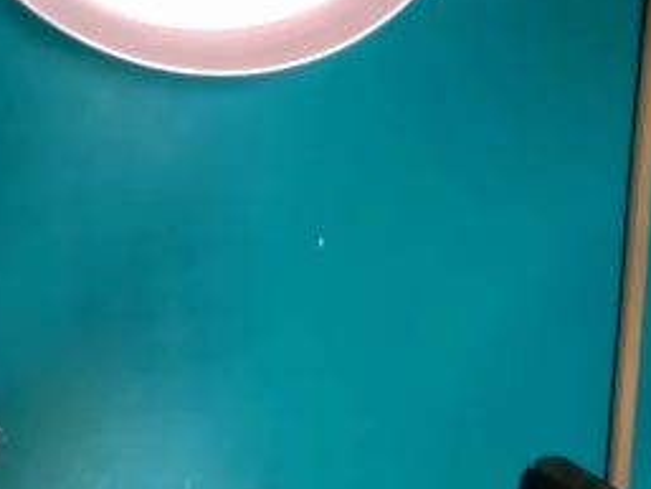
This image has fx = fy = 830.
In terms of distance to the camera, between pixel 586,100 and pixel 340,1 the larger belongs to pixel 586,100.
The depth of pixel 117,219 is 264 mm.
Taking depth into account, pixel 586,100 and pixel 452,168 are 60 mm apart.
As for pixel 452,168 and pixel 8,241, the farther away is pixel 452,168.
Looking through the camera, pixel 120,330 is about 271 mm away.
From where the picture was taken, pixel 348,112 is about 287 mm away.
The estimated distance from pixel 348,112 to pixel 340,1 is 39 mm.
